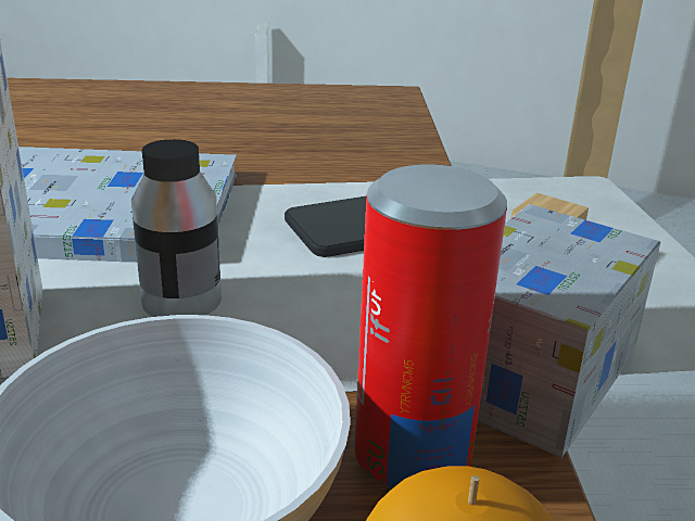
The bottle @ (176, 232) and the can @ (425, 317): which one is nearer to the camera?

The can.

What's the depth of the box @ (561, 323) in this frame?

Roughly 341 millimetres.

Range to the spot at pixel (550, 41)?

Roughly 2668 millimetres.

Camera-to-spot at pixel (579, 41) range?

Roughly 2638 millimetres.

